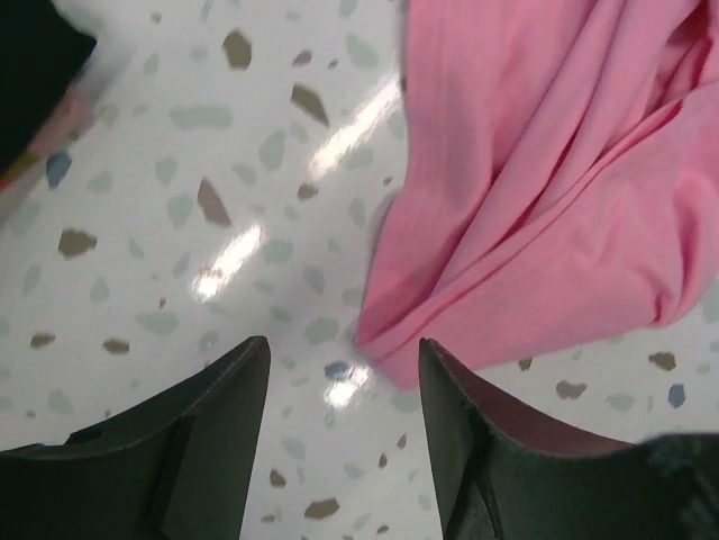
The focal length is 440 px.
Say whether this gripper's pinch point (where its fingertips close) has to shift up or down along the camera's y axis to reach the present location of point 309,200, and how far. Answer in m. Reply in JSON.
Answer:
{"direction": "up", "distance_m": 0.064}

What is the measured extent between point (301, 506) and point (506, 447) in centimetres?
23.5

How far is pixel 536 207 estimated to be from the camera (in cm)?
21.5

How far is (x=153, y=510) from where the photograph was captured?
0.066m

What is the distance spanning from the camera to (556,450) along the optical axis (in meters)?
0.060

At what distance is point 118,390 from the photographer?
0.239m

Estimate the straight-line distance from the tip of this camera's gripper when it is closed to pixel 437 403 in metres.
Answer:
0.045

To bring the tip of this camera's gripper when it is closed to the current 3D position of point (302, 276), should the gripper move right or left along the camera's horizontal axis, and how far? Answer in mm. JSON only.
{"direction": "left", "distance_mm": 27}

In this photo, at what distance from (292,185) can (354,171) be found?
3.4 centimetres

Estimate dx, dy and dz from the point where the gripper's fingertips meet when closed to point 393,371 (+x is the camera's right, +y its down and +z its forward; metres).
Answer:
(0.023, 0.029, 0.089)

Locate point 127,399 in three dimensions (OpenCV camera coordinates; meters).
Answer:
(-0.132, 0.070, 0.240)

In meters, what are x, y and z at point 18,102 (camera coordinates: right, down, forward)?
(-0.152, -0.075, 0.189)

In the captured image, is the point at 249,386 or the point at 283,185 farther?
the point at 283,185

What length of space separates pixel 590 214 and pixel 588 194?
11 mm

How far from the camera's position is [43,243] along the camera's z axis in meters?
0.225

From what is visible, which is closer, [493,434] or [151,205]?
[493,434]

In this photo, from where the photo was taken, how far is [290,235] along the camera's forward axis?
23.8 cm

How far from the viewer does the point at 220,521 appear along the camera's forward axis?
97 millimetres

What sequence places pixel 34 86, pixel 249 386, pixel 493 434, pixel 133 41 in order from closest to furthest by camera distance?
pixel 493 434
pixel 249 386
pixel 34 86
pixel 133 41

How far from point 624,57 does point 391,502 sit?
0.268m

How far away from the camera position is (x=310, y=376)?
0.249m

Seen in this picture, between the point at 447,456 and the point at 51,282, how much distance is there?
8.97 inches

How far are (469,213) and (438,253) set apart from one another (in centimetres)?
2.7

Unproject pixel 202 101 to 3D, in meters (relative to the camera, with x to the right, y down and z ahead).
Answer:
(-0.085, -0.088, 0.224)

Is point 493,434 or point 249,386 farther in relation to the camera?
point 249,386

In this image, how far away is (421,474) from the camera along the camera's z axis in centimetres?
26.4

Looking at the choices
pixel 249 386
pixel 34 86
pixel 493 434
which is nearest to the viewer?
pixel 493 434
